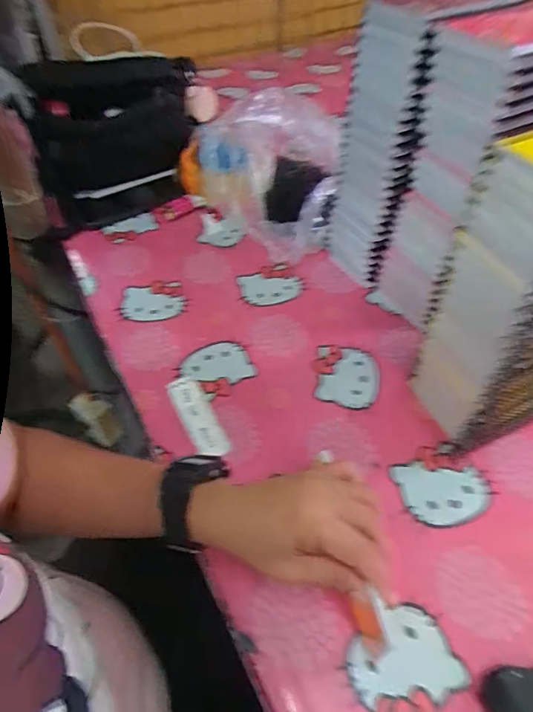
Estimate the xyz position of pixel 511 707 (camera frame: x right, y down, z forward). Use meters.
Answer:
(0.167, 0.238, 0.305)

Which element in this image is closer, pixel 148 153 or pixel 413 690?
pixel 413 690

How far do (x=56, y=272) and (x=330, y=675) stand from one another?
24.76 inches

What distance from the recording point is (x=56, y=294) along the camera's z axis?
731 mm

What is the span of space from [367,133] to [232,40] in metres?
0.895

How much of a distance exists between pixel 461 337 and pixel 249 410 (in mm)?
218

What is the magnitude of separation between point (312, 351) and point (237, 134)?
17.49 inches

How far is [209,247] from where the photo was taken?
2.126 ft

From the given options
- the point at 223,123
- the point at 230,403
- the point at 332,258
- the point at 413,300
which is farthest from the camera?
the point at 223,123

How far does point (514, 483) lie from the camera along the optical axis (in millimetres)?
413

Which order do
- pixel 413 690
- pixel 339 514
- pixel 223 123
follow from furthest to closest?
pixel 223 123, pixel 413 690, pixel 339 514

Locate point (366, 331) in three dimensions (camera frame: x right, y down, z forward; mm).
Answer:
(119, -30, 537)

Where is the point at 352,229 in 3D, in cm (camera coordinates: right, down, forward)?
(10.9, -16.0, 56.6)

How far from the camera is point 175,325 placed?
555 millimetres

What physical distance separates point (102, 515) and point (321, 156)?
2.120ft

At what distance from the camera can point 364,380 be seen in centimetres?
49.3

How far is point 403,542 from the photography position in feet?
1.254

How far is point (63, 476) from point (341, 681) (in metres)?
0.258

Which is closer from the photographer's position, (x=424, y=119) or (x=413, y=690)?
(x=413, y=690)

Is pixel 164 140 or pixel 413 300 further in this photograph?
pixel 164 140

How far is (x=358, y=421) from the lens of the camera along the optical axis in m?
0.460

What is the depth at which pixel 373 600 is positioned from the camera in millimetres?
278

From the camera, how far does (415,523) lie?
0.395 meters
